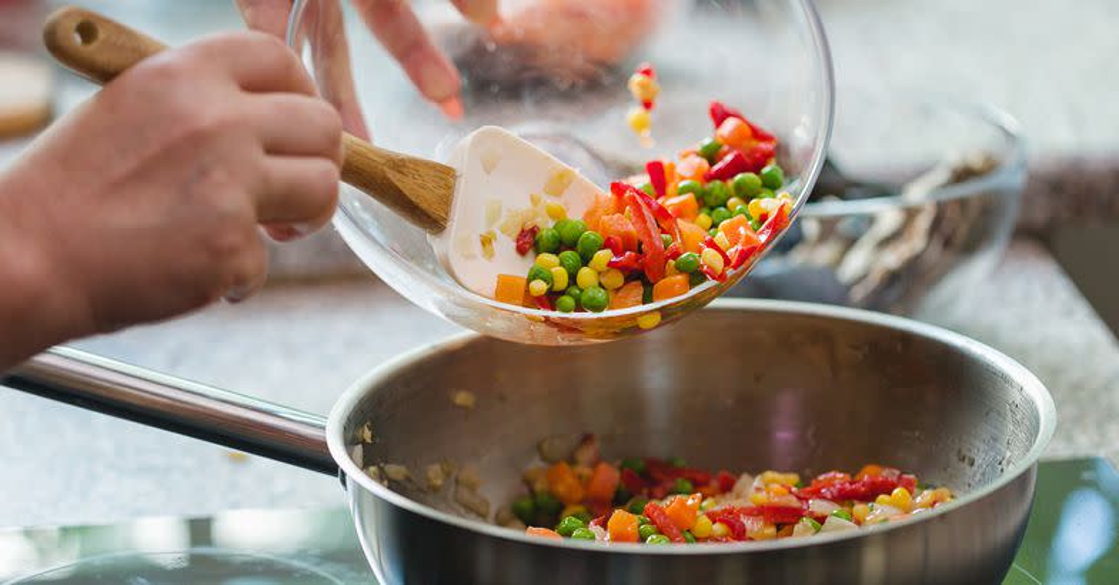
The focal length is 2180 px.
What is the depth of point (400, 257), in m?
0.795
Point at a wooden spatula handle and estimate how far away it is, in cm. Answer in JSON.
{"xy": [360, 160], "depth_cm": 73.5}
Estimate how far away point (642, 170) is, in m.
0.870
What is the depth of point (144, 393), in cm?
78.4
